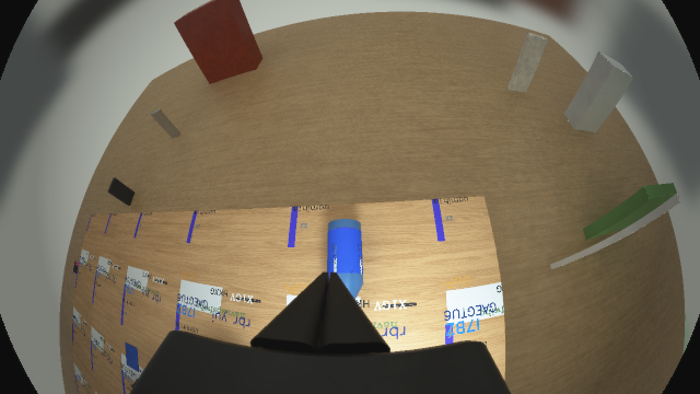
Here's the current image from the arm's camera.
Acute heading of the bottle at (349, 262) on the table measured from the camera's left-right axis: 89 deg
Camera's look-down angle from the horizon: 62 deg
